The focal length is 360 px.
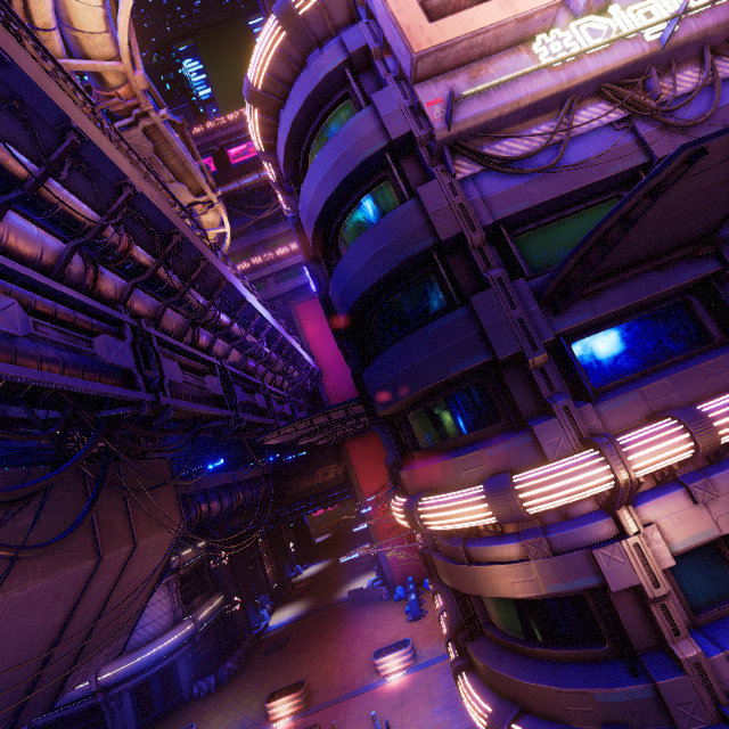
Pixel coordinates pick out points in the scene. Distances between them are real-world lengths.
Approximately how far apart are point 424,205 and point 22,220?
8.65m

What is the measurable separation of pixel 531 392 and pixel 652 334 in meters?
3.35

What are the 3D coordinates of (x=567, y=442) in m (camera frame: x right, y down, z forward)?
(4.00, 1.54, 7.17)

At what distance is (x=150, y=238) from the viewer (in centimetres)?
1000

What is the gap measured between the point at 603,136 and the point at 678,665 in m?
11.1

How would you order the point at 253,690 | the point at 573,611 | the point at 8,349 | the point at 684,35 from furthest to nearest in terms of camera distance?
the point at 253,690
the point at 684,35
the point at 573,611
the point at 8,349

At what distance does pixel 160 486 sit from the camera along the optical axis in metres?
9.91

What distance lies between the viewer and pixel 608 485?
6.57m

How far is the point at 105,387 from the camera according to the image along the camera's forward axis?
25.5 feet

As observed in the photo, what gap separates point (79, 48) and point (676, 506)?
1874 centimetres

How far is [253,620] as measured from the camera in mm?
34000

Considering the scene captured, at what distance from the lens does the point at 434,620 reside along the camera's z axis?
22562 millimetres

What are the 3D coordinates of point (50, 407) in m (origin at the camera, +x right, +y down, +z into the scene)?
(-6.65, 0.90, 7.72)

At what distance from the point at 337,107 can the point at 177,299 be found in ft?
24.9

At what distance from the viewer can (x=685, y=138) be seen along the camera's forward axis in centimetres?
855

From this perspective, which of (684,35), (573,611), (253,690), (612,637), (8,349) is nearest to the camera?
(8,349)

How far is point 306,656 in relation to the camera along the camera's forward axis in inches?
957

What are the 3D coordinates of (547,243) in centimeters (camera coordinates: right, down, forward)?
(458, -304, 913)

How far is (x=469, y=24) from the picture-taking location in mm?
7703

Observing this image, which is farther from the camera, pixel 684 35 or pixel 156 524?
pixel 156 524

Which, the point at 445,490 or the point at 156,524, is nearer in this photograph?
the point at 445,490

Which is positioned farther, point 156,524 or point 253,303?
point 253,303

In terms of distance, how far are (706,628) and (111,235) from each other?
14547 millimetres
